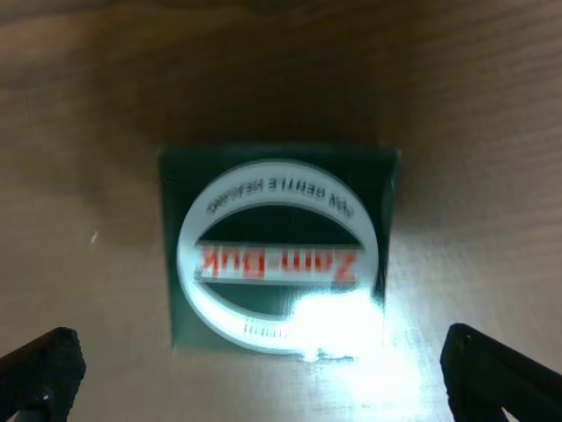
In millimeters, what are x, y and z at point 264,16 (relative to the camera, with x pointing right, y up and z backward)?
(-5, 58, -113)

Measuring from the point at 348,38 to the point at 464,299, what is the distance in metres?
0.09

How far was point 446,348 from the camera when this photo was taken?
92 mm

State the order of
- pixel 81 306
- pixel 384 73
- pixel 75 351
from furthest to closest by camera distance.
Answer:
pixel 81 306 → pixel 384 73 → pixel 75 351

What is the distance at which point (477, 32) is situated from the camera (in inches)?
4.44

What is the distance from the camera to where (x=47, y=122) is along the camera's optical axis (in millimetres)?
122

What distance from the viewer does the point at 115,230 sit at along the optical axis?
0.432 feet

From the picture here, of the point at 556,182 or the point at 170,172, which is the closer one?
the point at 170,172

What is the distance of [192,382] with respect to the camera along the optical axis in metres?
0.15

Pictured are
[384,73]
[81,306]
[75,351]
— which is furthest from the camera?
[81,306]

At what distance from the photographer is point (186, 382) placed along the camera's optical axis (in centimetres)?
14.7

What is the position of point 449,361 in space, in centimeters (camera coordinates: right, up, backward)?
(3.8, -3.4, -8.9)

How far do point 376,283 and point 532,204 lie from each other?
0.06 m

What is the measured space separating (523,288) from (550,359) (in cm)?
3.0

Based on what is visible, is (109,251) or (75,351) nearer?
(75,351)

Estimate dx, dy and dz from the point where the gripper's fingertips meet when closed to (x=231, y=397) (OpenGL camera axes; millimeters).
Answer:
(-12, -40, -54)

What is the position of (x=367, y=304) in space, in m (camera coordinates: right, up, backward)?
(0.024, -0.026, -0.109)

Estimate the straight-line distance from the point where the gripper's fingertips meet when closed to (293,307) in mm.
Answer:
20

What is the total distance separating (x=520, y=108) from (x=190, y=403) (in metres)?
0.16

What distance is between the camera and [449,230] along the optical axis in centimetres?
12.8

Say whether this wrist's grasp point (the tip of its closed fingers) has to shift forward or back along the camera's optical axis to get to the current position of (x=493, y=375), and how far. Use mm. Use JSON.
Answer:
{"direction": "back", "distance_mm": 21}

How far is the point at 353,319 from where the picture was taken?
110 millimetres

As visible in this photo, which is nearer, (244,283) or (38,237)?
(244,283)

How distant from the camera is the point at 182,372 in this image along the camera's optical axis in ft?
0.48

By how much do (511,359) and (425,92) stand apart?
0.253 ft

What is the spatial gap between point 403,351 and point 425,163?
0.07 meters

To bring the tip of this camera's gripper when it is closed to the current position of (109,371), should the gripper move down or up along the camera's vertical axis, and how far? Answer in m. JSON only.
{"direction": "down", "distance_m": 0.030}
